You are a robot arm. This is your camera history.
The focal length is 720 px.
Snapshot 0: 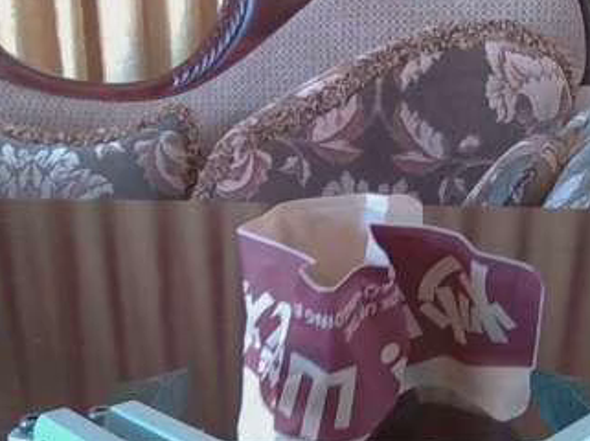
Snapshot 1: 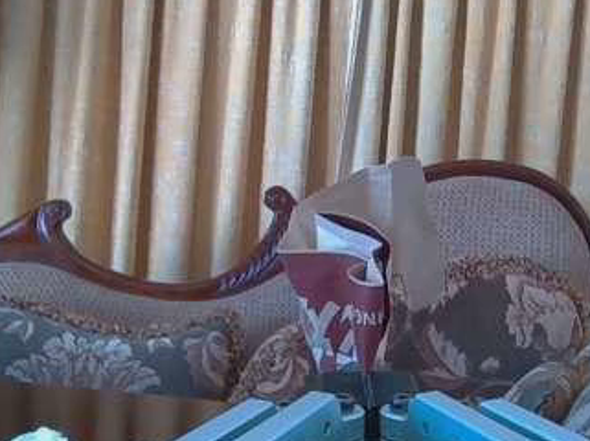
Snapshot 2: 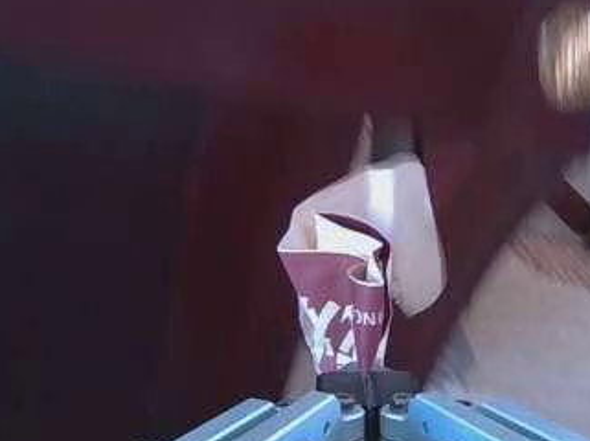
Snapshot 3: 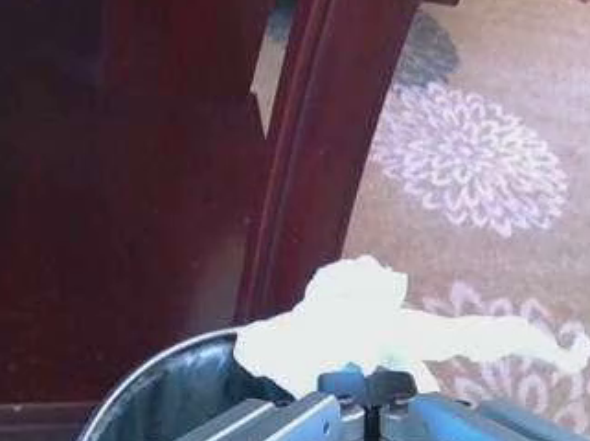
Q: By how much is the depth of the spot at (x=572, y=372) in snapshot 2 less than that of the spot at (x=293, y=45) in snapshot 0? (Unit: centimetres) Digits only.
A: 20.5
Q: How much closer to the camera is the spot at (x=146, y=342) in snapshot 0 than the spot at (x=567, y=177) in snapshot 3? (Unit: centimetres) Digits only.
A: 76.3
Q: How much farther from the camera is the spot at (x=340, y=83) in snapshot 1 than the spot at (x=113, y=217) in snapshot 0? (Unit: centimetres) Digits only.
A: 181.5
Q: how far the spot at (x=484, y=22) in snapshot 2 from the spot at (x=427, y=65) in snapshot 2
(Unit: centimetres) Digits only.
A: 3.2
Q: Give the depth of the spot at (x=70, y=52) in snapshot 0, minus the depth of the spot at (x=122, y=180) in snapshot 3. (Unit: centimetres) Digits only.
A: 139.1
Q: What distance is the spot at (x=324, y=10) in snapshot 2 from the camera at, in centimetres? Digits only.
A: 31.8
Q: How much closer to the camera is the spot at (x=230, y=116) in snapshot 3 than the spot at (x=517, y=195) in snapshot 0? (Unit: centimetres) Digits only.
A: 17.2
